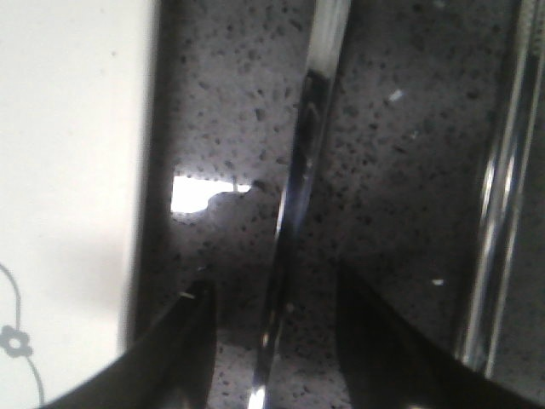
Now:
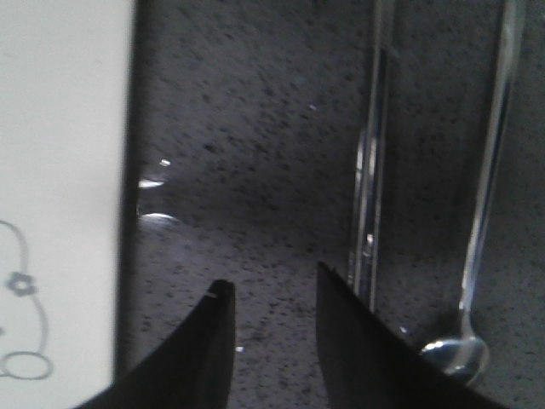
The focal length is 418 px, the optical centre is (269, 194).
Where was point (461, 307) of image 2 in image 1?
out of view
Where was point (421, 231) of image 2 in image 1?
out of view
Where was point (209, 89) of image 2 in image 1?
[264, 98]
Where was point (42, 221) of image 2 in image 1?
[39, 267]
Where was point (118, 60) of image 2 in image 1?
[140, 56]
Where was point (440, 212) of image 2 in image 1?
out of view
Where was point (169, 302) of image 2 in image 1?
hidden
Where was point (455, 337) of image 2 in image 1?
out of view
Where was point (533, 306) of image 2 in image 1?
out of view
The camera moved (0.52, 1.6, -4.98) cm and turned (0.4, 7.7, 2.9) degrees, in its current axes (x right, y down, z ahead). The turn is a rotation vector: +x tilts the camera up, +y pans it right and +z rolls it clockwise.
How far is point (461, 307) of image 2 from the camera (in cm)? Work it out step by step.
Match in image 1: out of view, so can't triangulate
Depth by eye ≈ 18.9 cm
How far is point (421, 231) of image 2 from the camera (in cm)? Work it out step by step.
Match in image 1: out of view, so can't triangulate
Depth by eye ≈ 18.0 cm
